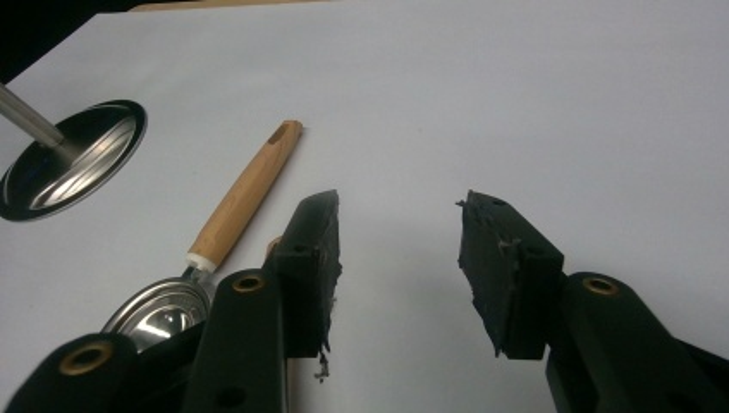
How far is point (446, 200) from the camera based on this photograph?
0.698 feet

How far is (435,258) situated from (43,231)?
305 mm

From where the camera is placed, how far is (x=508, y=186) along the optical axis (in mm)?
207

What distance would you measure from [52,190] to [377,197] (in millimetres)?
285

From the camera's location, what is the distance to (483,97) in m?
0.25

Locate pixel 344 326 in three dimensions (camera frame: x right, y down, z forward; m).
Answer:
(-0.009, 0.059, 0.185)

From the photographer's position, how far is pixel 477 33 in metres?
0.29

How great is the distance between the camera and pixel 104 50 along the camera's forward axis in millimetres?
479

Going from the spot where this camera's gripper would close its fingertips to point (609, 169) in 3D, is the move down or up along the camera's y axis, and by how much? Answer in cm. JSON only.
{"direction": "up", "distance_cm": 2.6}

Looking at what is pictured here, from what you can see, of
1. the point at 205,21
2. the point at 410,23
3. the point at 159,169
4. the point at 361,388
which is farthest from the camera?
the point at 205,21

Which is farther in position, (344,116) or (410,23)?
(410,23)

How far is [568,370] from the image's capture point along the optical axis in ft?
0.22

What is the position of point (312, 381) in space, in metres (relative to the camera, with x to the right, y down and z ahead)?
(-0.024, 0.082, 0.173)

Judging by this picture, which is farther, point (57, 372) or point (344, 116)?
point (344, 116)

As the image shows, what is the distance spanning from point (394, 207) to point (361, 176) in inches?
1.35

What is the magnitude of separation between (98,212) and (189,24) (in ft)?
0.93

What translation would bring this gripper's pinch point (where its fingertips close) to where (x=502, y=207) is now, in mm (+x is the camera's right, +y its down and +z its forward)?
(25, -6, -20)

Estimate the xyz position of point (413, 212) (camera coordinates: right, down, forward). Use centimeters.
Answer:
(2.8, 0.4, 21.3)

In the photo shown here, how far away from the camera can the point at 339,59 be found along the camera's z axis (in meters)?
0.32

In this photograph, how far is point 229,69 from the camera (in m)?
0.36

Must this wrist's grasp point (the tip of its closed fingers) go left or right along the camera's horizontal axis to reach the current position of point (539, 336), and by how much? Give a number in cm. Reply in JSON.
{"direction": "right", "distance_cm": 2.7}

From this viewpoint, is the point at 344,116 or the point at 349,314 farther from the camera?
the point at 344,116

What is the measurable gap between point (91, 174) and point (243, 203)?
177 millimetres

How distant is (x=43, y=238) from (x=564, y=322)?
357 millimetres

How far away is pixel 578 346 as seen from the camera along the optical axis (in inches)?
2.41

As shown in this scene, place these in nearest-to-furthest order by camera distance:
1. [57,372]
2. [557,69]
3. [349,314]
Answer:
[57,372] < [349,314] < [557,69]

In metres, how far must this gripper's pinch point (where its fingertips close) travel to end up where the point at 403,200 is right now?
0.11
